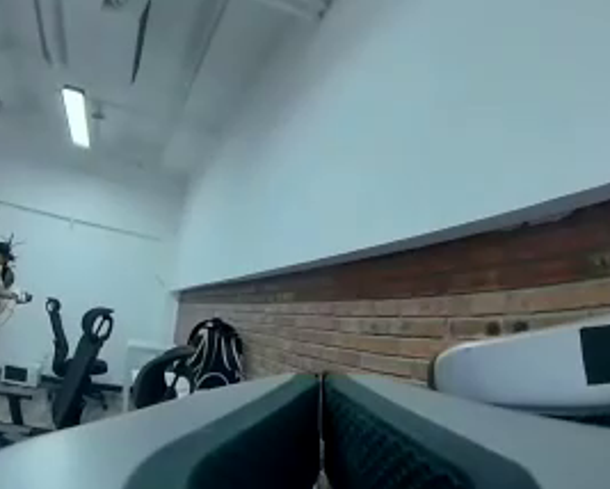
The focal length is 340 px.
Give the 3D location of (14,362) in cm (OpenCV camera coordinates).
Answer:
(-376.8, 161.2, 370.7)

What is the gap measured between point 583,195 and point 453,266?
1.367 ft

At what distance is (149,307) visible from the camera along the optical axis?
469.2 centimetres

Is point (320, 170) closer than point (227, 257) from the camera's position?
Yes

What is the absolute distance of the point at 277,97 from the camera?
2106mm

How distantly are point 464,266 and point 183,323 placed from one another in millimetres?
3865

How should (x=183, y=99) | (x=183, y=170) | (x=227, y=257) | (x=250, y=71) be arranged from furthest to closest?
(x=183, y=170) > (x=183, y=99) > (x=250, y=71) > (x=227, y=257)

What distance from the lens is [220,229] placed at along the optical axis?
2.71m

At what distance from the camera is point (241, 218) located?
89.25 inches

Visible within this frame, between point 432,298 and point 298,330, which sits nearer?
point 432,298

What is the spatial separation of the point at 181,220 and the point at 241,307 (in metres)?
2.99

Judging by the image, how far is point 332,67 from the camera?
4.928 ft

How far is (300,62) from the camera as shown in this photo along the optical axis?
6.144 feet

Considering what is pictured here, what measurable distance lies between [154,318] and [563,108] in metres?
5.10

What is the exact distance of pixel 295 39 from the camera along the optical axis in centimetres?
204.6

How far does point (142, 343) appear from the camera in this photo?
4263 millimetres

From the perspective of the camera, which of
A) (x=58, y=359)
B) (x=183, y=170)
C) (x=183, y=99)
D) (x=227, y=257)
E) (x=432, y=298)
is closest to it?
(x=432, y=298)

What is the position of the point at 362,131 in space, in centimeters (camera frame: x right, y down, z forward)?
(20.7, -41.0, 119.2)

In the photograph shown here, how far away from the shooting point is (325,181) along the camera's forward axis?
1367mm

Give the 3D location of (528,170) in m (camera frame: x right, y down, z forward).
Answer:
(0.465, -0.147, 0.624)

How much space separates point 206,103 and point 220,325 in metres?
2.27

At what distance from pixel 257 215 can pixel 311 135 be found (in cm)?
64.3

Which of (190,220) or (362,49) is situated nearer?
(362,49)
